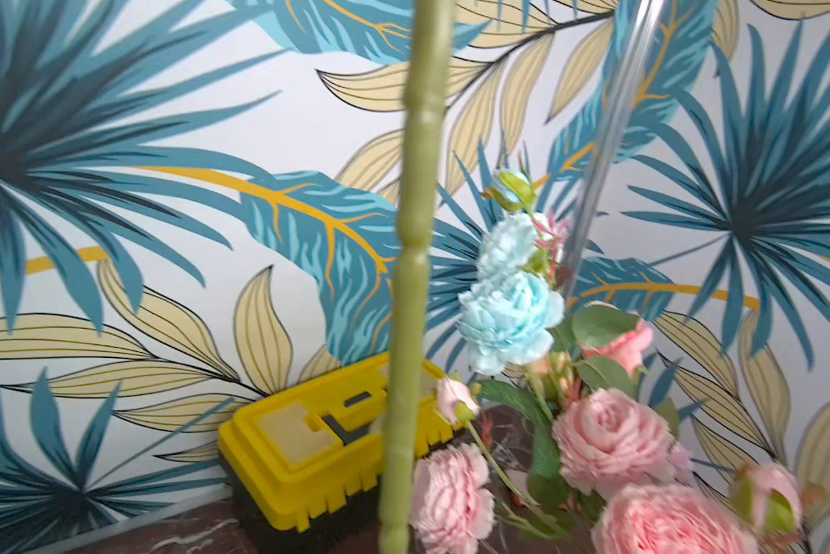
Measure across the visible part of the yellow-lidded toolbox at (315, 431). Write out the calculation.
Physical span ≈ 17.2 cm
Edges: (297, 386), (344, 504)
Span in pixels = √((344 − 297)² + (504 − 386)²) = 127 px
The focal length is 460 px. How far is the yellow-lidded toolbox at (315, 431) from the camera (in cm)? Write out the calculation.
Distance = focal length × physical span ÷ span in pixels = 460 × 17.2 ÷ 127 = 62.3 cm
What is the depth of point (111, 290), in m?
0.545
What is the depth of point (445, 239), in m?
0.792
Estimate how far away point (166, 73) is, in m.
0.486
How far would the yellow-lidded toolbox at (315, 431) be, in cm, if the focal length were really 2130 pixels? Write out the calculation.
Distance = focal length × physical span ÷ span in pixels = 2130 × 17.2 ÷ 127 = 288.5 cm
